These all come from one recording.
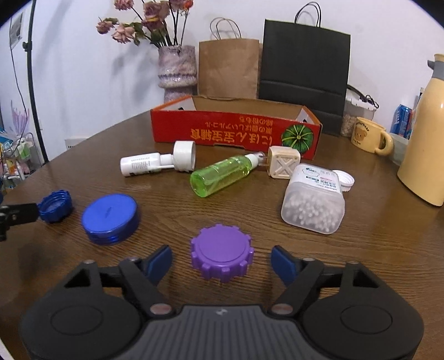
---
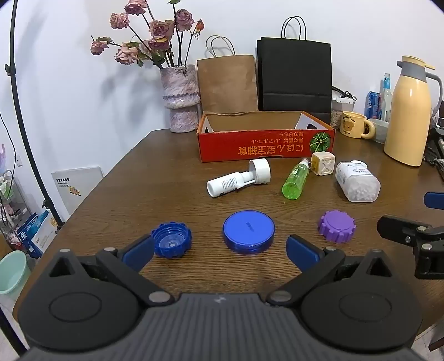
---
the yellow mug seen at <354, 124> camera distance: 58.1 cm
